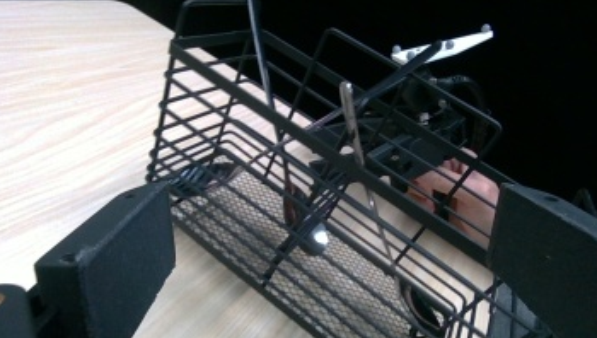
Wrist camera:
Operator: Of the two, the point at (x=69, y=154) and the point at (x=241, y=273), which one is farther back?
Robot: the point at (x=69, y=154)
Operator: Estimate the distance between the camera and the point at (x=31, y=31). Roughly is fine.
Robot: 390mm
Operator: The point at (x=359, y=258) is how far from the camera? Roughly is fine.
Robot: 290mm
Operator: Camera-to-point at (x=585, y=318) range? Roughly is fine.
Robot: 68mm
